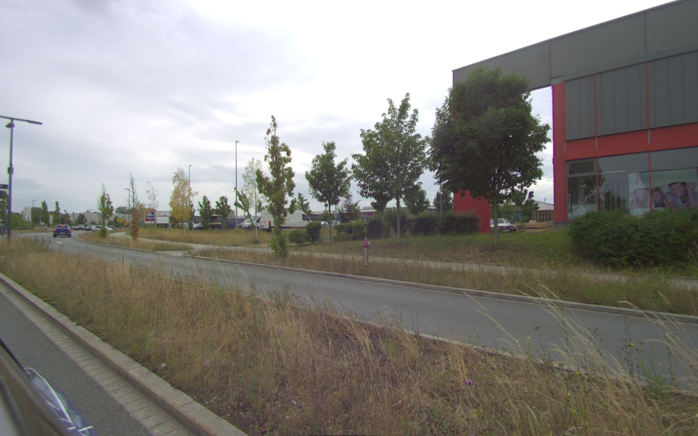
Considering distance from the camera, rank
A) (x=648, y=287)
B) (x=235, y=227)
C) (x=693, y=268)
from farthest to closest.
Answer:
(x=235, y=227) > (x=693, y=268) > (x=648, y=287)

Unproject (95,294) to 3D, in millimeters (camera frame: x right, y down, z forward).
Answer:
(-4419, 1349, 6466)

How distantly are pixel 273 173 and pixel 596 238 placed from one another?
1237 centimetres

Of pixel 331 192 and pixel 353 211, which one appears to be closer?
pixel 331 192

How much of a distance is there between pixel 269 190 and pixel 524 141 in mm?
10519

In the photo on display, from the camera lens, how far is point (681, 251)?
461 inches

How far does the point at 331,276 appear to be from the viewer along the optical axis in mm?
11598

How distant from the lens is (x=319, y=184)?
23.4 meters

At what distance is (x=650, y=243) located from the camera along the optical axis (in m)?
11.4

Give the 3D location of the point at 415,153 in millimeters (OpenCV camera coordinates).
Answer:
(3715, -3165, 18702)

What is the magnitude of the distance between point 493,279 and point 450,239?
10471 millimetres

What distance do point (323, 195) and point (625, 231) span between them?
15.0 m

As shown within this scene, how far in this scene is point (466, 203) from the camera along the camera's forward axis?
2467 cm

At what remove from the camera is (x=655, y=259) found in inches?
460

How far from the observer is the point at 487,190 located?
16.5 meters

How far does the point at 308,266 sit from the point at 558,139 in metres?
17.1

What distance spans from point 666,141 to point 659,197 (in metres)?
2.71

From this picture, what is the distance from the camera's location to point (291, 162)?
15.6 meters

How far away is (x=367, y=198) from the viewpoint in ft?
63.6

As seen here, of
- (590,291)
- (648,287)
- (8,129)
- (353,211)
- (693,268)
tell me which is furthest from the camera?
(353,211)

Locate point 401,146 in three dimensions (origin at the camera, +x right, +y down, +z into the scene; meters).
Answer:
(2.98, -3.51, 18.54)

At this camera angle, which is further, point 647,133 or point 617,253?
point 647,133

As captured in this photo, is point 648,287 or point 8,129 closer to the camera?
point 648,287
